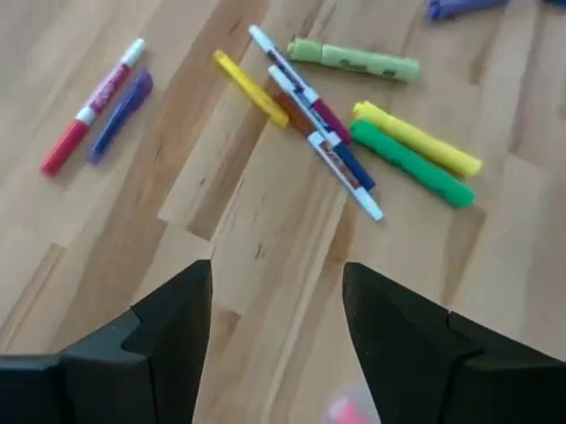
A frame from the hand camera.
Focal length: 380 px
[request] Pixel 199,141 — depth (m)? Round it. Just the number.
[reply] 0.30
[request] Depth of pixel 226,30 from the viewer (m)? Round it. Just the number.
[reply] 0.34
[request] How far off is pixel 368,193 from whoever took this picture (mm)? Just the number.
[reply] 331
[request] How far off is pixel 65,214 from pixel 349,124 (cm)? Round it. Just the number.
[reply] 24
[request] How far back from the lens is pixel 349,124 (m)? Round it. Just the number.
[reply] 0.34
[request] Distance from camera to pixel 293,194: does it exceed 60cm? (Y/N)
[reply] N
